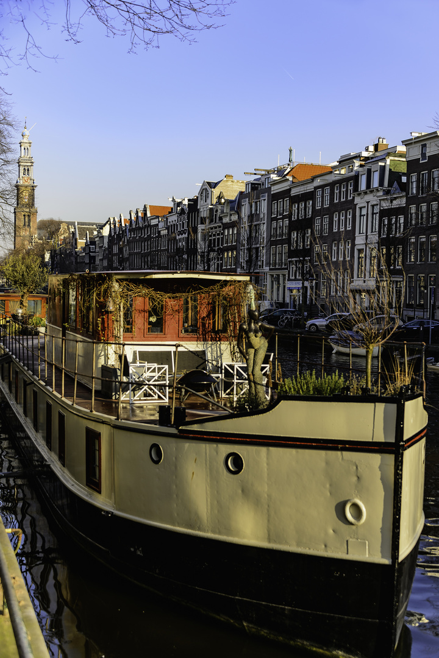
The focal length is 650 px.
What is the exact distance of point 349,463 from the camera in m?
6.56

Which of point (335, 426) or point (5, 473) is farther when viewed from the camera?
point (5, 473)

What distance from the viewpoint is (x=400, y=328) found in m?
33.9

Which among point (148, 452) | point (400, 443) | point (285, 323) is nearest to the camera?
point (400, 443)

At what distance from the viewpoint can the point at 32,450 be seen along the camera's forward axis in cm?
1322

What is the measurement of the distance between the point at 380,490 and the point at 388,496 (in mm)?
100

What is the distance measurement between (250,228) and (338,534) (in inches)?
2312

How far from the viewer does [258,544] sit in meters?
7.02

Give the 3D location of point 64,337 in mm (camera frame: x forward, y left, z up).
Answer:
(13281, 3141, -167)

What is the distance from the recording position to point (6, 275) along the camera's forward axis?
1436 inches

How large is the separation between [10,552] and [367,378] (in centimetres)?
468

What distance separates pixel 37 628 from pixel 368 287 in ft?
138

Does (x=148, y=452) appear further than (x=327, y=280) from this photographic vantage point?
No

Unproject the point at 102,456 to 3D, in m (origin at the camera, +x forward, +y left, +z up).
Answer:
(8.77, 1.58, -1.71)

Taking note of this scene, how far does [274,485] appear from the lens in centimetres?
691

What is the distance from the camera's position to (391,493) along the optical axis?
6.50 metres

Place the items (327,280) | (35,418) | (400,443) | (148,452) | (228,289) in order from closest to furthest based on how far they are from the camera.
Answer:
(400,443)
(148,452)
(228,289)
(35,418)
(327,280)

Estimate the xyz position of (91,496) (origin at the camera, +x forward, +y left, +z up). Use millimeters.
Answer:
(9133, 1794, -2339)

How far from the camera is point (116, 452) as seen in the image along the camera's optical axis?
333 inches

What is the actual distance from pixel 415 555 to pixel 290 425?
227 cm

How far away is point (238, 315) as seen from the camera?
11.5 metres

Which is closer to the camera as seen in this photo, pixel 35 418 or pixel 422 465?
pixel 422 465

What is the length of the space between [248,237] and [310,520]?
5648cm
